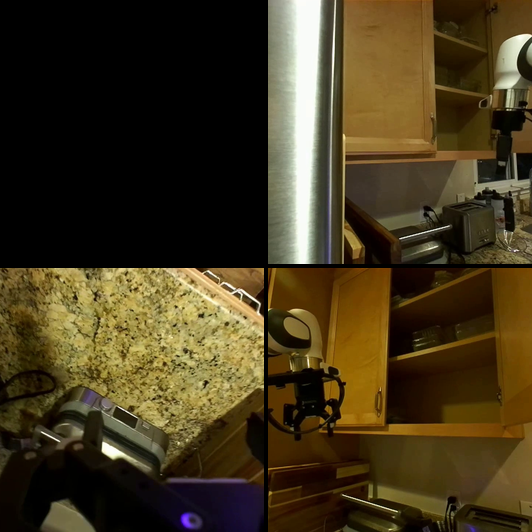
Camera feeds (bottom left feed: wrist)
Distance of pixel (151, 300) from the lens, in cm? Reply in plain English. Answer: Pixel (151, 300) is at a depth of 56.4 cm.
Tell me the distance between the camera and pixel (14, 496). [cm] Reply in plain English. Answer: From the viewpoint of this photo, pixel (14, 496) is 8.5 cm away.
Is the camera more than 30 cm away from the grill @ (132, 434)? Yes or no? Answer: yes
Could you estimate how far pixel (9, 481) is from the camera, in cm? Reply in plain English. Answer: From where the picture was taken, pixel (9, 481) is about 9.2 cm away.
how far away is pixel (131, 490) from the camera in this shot
[cm] Reply in plain English. Answer: Looking through the camera, pixel (131, 490) is about 8.2 cm away.
What depth would a depth sensor at the camera report for pixel (181, 360), in cm? Reply in plain English. Answer: From where the picture was taken, pixel (181, 360) is about 62.2 cm away.
